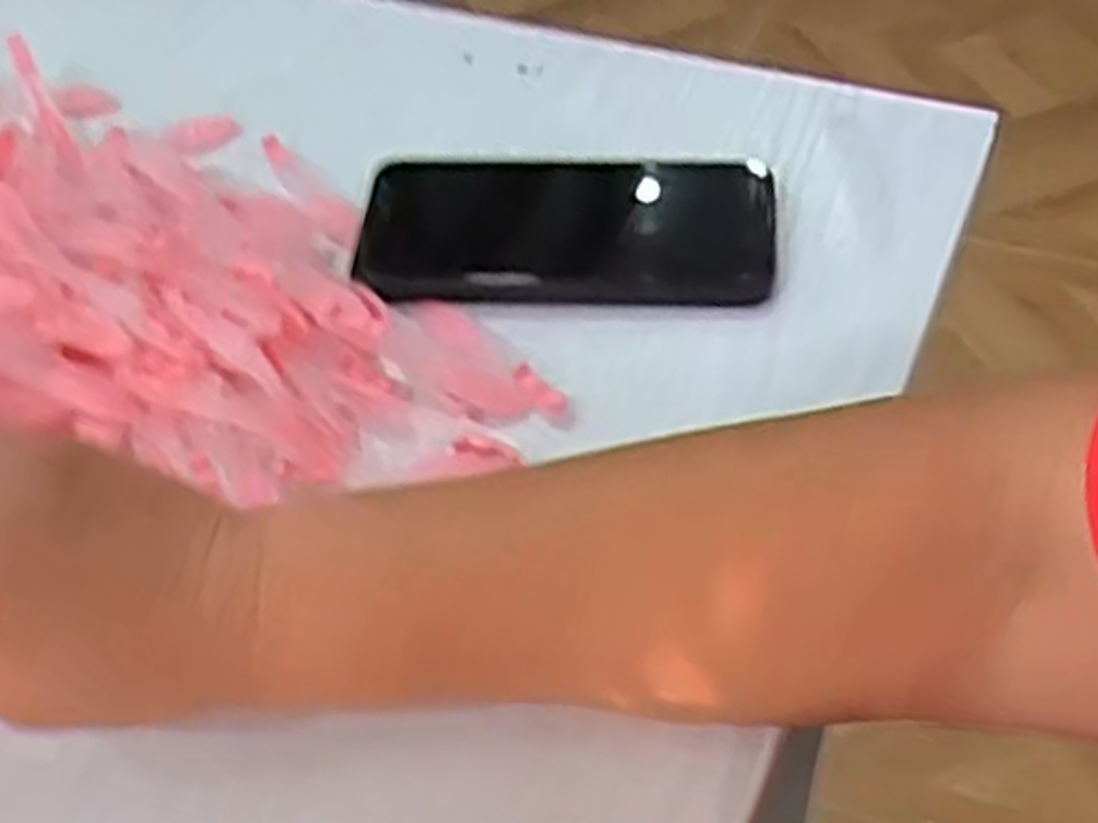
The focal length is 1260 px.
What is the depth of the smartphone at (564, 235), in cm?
48.3
